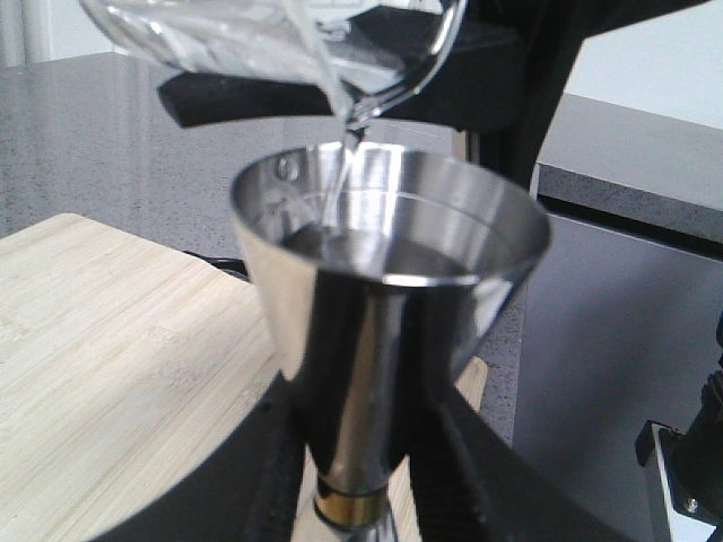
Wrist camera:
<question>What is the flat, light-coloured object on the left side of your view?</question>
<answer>A wooden board.</answer>
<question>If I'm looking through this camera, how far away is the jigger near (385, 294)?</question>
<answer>It's roughly 6.1 centimetres from the lens.</answer>
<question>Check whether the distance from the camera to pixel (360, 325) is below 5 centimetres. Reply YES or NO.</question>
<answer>NO</answer>
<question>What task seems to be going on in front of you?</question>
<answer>Pouring clear liquid into a metal cup.</answer>
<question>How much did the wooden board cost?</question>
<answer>Can't tell from the photo.</answer>
